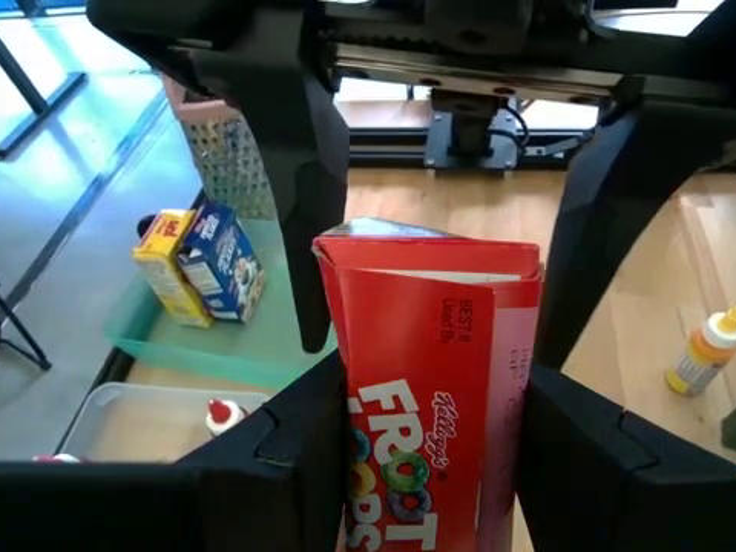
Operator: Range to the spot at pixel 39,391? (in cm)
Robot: Around 157.7cm.
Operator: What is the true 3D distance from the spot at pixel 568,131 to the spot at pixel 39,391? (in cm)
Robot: Around 169.0cm.
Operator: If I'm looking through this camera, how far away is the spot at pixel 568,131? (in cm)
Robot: Around 70.5cm.
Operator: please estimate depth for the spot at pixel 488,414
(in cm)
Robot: Around 8.3cm.
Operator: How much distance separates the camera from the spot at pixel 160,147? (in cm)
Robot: Around 239.6cm.
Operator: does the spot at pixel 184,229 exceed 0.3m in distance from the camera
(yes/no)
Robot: Yes.
